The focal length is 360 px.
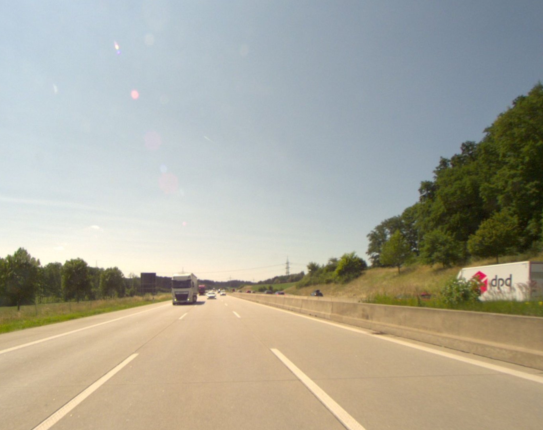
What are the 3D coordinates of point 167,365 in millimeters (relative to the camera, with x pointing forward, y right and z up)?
(7515, -2379, -3373)

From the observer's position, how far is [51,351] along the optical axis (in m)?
9.24

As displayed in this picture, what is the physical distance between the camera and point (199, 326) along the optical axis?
1614 centimetres

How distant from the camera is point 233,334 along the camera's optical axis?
502 inches

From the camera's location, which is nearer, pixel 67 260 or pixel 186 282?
pixel 186 282

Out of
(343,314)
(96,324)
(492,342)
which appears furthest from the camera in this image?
(96,324)

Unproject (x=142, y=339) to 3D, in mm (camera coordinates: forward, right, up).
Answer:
(11622, -4561, -4315)

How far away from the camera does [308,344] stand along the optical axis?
34.5ft

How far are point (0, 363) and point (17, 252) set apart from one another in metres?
36.9

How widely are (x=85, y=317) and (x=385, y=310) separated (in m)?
20.5

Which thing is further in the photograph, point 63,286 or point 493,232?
point 493,232

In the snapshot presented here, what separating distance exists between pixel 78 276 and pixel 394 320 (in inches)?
1965

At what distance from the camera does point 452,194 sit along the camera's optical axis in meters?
85.6

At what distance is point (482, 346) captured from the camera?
8173mm

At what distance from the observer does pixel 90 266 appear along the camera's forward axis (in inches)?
2062

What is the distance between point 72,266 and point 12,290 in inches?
584

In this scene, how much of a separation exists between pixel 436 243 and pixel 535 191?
14.2m

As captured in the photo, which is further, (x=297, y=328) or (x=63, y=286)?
(x=63, y=286)

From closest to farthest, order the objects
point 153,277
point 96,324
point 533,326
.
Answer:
point 533,326
point 96,324
point 153,277

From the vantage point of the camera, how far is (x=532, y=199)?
211 ft

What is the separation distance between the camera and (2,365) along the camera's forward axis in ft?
23.7

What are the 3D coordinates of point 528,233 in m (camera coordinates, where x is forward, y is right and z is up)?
(65.05, 39.43, -3.82)

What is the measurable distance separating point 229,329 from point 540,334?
10570mm
